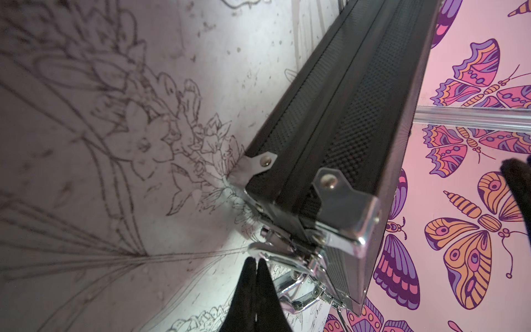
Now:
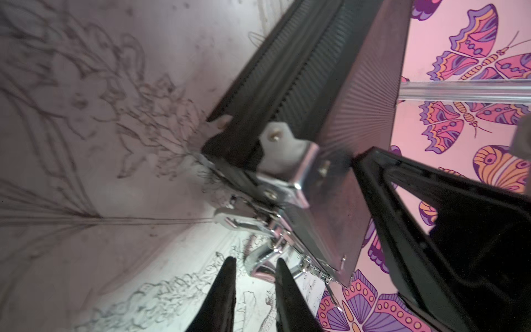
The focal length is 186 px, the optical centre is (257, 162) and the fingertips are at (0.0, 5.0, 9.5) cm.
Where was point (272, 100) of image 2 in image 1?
[318, 142]
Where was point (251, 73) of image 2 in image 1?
[287, 109]
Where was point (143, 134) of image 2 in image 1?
[192, 171]
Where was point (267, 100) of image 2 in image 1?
[313, 142]
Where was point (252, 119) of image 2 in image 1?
[299, 161]
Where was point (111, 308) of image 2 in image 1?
out of view
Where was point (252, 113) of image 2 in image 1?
[297, 154]
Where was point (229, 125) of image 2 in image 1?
[273, 164]
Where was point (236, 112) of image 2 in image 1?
[279, 151]
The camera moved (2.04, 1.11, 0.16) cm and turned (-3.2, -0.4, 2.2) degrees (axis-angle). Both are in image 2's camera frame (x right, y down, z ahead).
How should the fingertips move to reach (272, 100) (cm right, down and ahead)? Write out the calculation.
Same point in image 1: (318, 142)
Lens distortion: small
With the camera's turn undone = (318, 142) rotated by (3.2, 0.4, -2.2) degrees = (319, 129)
Disparity in x = 319 - 272 = 47 px
Pixels from centre = 319 - 257 = 62 px
Depth = (focal length * move right - pixels from centre * move ahead) / disparity = (186 * 2.04 - 62 * 0.16) / 47 = (379.44 - 9.92) / 47 = 369.52 / 47 = 7.9 cm
Right of the camera = (x - centre x) * depth / focal length = (272 - 257) * 7.9 / 186 = 0.6 cm
Down from the camera = (y - centre y) * depth / focal length = (100 - 162) * 7.9 / 186 = -2.6 cm
Offset = (right, down, depth) - fingertips = (0.6, -2.6, 7.9) - (0.0, 5.0, 9.5) = (0.6, -7.6, -1.6) cm
If I closed now, would that point be between the fingertips? no
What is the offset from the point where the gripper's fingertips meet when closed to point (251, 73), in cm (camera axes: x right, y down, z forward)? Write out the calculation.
Same point in image 1: (287, 109)
Lens distortion: small
With the camera's turn undone = (287, 109) rotated by (3.2, 0.4, -2.2) degrees = (287, 96)
Disparity in x = 287 - 251 = 36 px
Pixels from centre = 287 - 257 = 30 px
Depth = (focal length * move right - pixels from centre * move ahead) / disparity = (186 * 2.04 - 30 * 0.16) / 36 = (379.44 - 4.8) / 36 = 374.64 / 36 = 10.4 cm
Right of the camera ≈ -0.4 cm
Down from the camera ≈ -4.7 cm
Offset = (right, down, depth) - fingertips = (-0.4, -4.7, 10.4) - (0.0, 5.0, 9.5) = (-0.4, -9.7, 0.9) cm
If I closed now, would that point be between the fingertips? no
